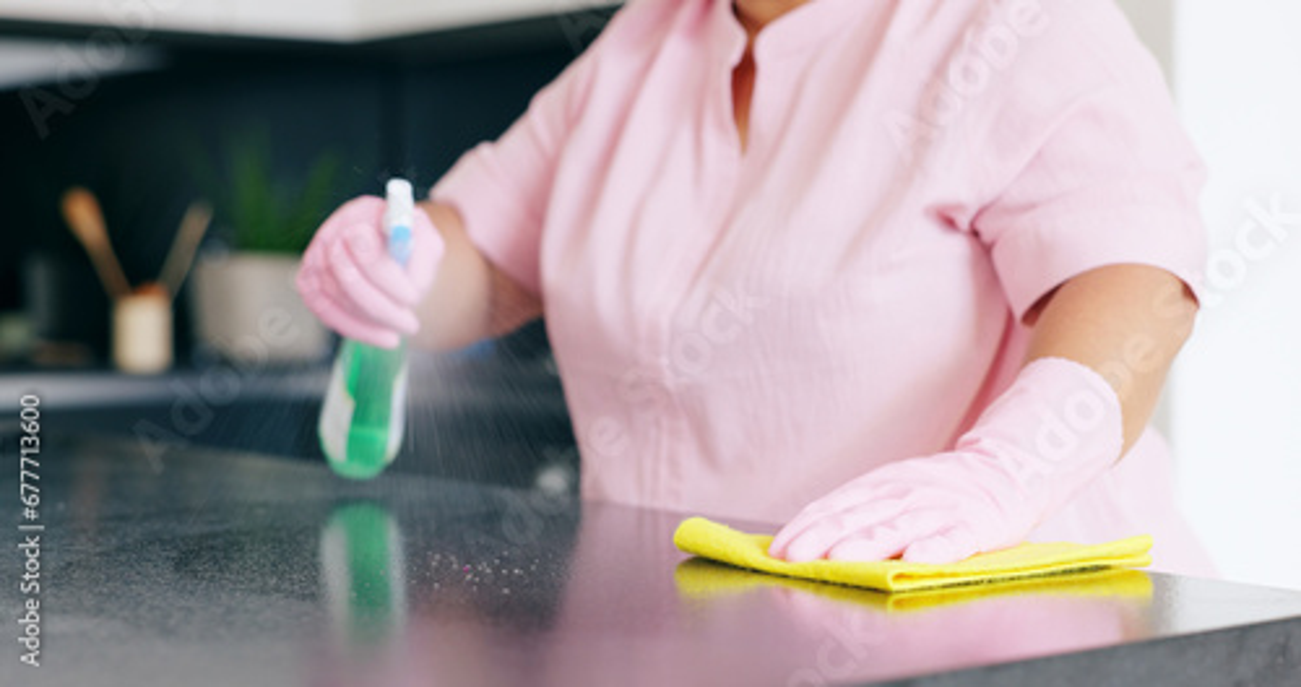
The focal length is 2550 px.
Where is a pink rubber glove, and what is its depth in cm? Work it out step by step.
Location: (974, 477)
Endpoints: (774, 555), (1120, 407)
Apparent span = √((1120 − 774)² + (555 − 407)²) = 376 px
Real span ≈ 25.0 cm
Distance from the camera = focal length × real span ÷ apparent span = 2550 × 25.0 ÷ 376 = 169.5 cm
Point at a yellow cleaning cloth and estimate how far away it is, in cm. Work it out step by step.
Location: (914, 571)
Endpoints: (675, 539), (1143, 565)
Apparent span = √((1143 − 675)² + (565 − 539)²) = 469 px
Real span ≈ 29.7 cm
Distance from the camera = focal length × real span ÷ apparent span = 2550 × 29.7 ÷ 469 = 161.5 cm
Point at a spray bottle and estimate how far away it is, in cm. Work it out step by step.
Location: (370, 376)
Endpoints: (352, 477), (404, 180)
Apparent span = √((404 − 352)² + (477 − 180)²) = 302 px
Real span ≈ 25.1 cm
Distance from the camera = focal length × real span ÷ apparent span = 2550 × 25.1 ÷ 302 = 211.9 cm
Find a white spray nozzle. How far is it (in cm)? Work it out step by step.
Location: (399, 219)
Endpoints: (399, 180), (402, 264)
Apparent span = √((402 − 399)² + (264 − 180)²) = 84 px
Real span ≈ 6.5 cm
Distance from the camera = focal length × real span ÷ apparent span = 2550 × 6.5 ÷ 84 = 197.3 cm
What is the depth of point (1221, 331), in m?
2.549
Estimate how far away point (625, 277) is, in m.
2.156
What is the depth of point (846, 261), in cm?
202.3
